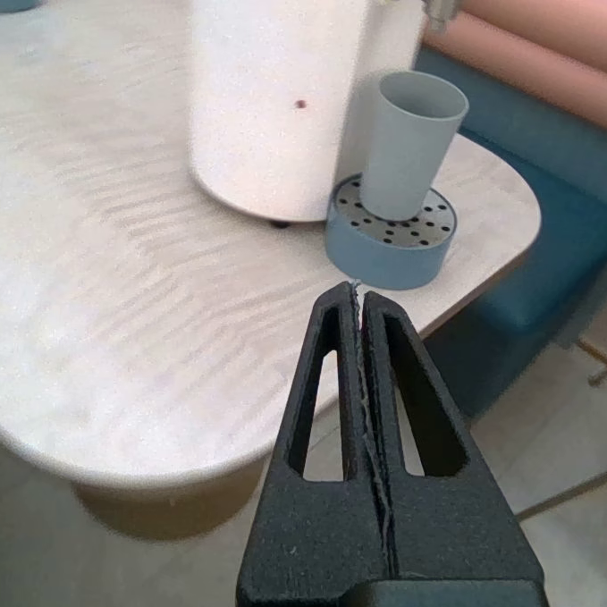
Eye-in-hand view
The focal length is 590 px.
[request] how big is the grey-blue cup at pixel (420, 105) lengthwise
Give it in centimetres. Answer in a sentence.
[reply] The real-world length of the grey-blue cup at pixel (420, 105) comes to approximately 12.9 cm.
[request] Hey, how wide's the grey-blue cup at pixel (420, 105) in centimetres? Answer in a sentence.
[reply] The real width of the grey-blue cup at pixel (420, 105) is roughly 6.7 cm.
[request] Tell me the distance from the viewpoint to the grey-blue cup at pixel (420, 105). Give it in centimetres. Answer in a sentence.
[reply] The depth of the grey-blue cup at pixel (420, 105) is 52.8 cm.
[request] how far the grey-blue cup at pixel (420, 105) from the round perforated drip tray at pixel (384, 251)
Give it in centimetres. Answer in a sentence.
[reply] The Euclidean distance from the grey-blue cup at pixel (420, 105) to the round perforated drip tray at pixel (384, 251) measures 13.6 cm.
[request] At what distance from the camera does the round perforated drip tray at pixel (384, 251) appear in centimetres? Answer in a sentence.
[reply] Seen from the camera, the round perforated drip tray at pixel (384, 251) lies at a depth of 53.4 cm.
